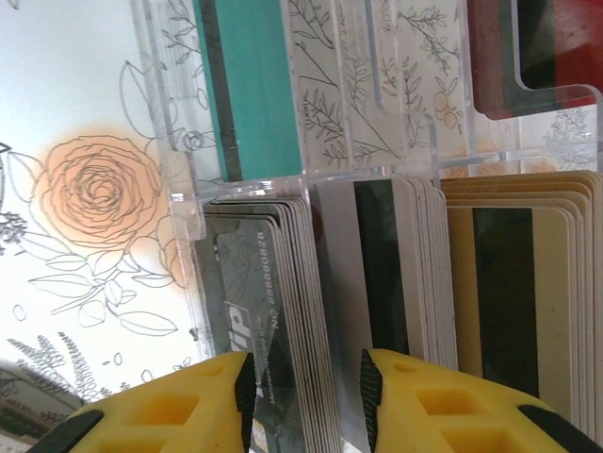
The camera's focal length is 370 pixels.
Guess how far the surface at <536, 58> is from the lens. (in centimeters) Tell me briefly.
About 8.4 centimeters.
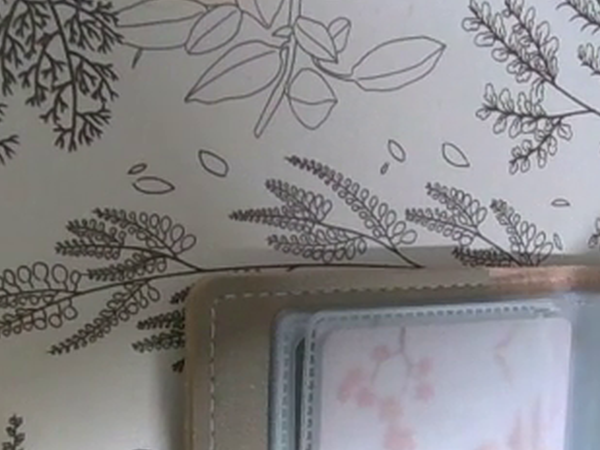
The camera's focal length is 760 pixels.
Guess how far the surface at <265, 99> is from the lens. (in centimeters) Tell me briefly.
About 12.6 centimeters.
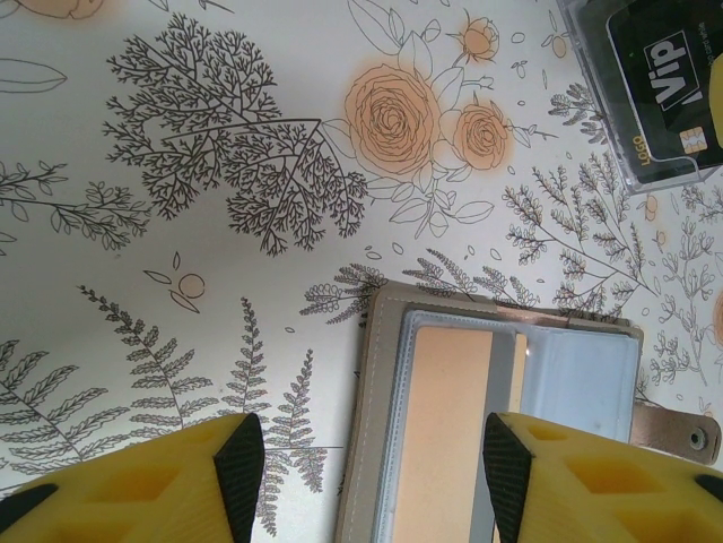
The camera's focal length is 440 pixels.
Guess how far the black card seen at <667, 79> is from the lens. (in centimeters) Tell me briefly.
About 19.2 centimeters.
